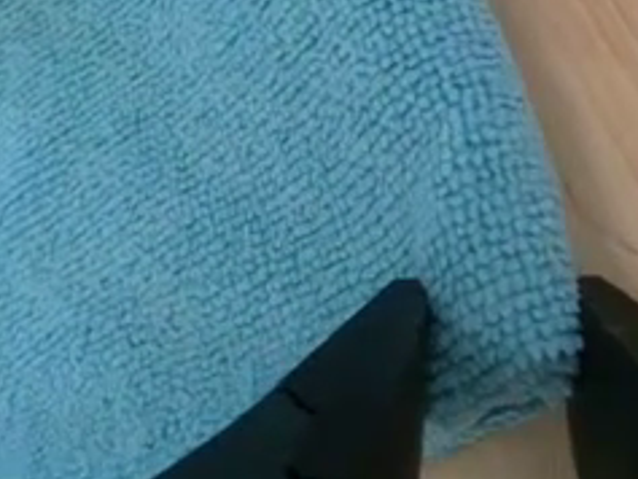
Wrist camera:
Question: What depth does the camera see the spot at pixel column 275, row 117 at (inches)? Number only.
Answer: 5.2

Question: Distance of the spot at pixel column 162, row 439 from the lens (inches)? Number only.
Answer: 5.6

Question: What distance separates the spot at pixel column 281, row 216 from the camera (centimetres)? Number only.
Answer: 13.1

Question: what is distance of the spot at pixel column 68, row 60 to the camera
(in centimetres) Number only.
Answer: 16.3

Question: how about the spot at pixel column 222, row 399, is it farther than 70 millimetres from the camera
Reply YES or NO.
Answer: YES.

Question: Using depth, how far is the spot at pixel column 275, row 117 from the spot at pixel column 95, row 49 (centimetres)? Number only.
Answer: 4.5

